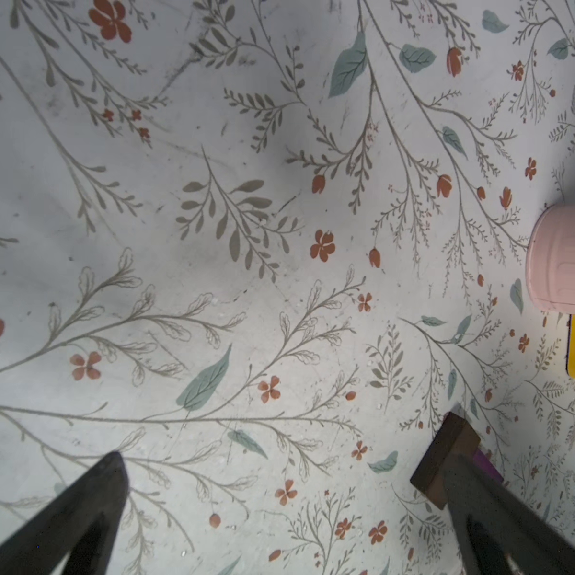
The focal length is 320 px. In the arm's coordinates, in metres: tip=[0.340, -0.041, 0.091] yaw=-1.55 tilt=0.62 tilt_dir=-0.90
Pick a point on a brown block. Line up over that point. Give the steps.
Brown block: at (456, 438)
Where the gripper would land: (213, 381)
Gap right in the picture ≈ 0.176 m
Gap up in the picture ≈ -0.070 m
Picture right, in the arm's axes = (cos(yaw), sin(yaw)) = (cos(-1.55), sin(-1.55)) = (0.021, -1.000)
Picture up, in the arm's axes = (-sin(yaw), cos(yaw)) = (1.000, 0.021)
Move = gap right · picture right + gap up · picture up = 0.176 · (0.021, -1.000) + (-0.070) · (1.000, 0.021) = (-0.066, -0.177) m
Target = tip + move = (0.340, -0.041) + (-0.066, -0.177) = (0.274, -0.218) m
Distance to move = √((-0.066)² + (-0.177)²) = 0.189 m
Lined up before the move (within 0.02 m)? 0.189 ≥ 0.02, so no
